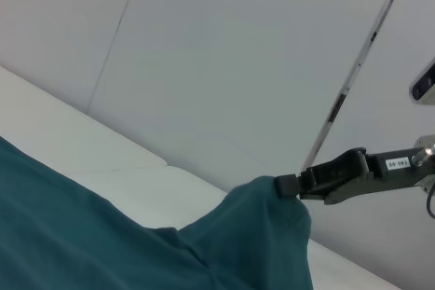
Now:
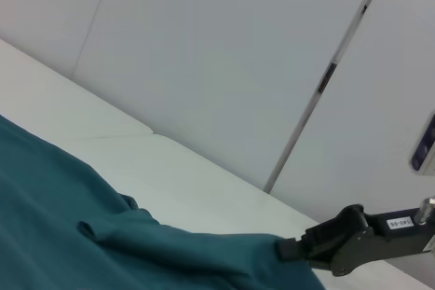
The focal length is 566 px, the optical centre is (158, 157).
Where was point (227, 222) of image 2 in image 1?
hidden
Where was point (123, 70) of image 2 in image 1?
[136, 103]
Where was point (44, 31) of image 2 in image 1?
[60, 67]
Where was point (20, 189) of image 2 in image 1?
[39, 222]
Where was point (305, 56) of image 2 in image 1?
[314, 87]
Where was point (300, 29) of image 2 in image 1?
[308, 61]
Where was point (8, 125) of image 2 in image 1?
[27, 159]
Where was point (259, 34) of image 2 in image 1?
[268, 67]
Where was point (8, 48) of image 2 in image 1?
[26, 85]
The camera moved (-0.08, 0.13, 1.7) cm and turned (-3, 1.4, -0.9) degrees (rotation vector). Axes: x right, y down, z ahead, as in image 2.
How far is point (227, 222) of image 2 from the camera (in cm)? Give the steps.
In image 1: hidden, so can't triangulate
Depth by eye ≈ 63.7 cm
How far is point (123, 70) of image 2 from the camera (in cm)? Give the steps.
In image 1: (136, 103)
Lens distortion: small
Without the rotation = (136, 103) rotated by (3, -1.4, 0.9) degrees = (123, 72)
Disparity in y = 72 - 70 = 2 px, too small to triangulate
Depth by eye ≈ 91.8 cm
